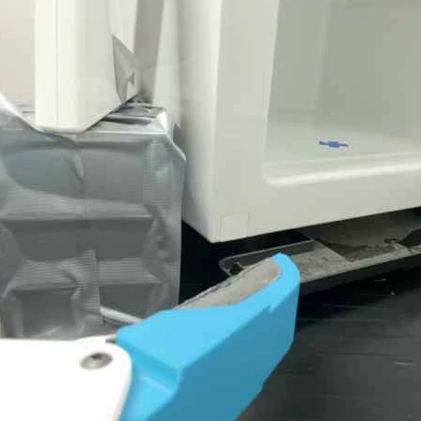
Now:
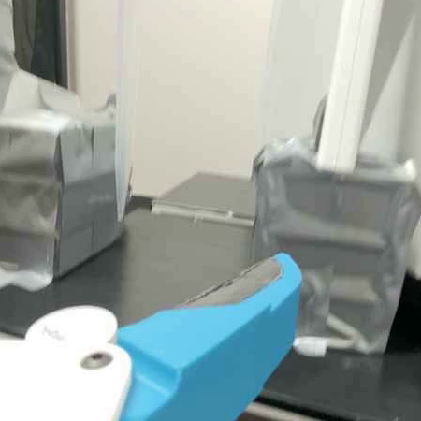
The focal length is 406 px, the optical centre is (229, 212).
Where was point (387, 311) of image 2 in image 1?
[170, 291]
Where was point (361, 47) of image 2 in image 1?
out of view
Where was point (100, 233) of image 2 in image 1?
out of view
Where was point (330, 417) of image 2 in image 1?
out of view
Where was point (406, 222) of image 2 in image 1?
[168, 186]
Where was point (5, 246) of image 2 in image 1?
out of view
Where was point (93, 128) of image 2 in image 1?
out of view
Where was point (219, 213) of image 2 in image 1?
hidden
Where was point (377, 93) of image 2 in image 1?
[157, 30]
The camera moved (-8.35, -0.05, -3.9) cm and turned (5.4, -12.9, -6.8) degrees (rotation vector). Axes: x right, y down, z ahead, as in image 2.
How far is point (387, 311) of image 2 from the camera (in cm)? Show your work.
Match in image 1: (170, 291)
Lens distortion: small
Without the rotation = (170, 291) rotated by (-5.4, 12.9, 6.8) degrees = (250, 328)
Shift in x = 250 - 387 = -137 px
Pixels from centre = 250 - 229 = 21 px
Depth = (focal length * move right - pixels from centre * move ahead) / shift = (406 * (-8.35) - 21 * (-3.9)) / (-137) = (-3390.1 - (-81.9)) / (-137) = -3308.2 / (-137) = 24.1 cm
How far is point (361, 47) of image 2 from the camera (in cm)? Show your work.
Match in image 1: out of view, so can't triangulate
Depth by eye ≈ 21.4 cm
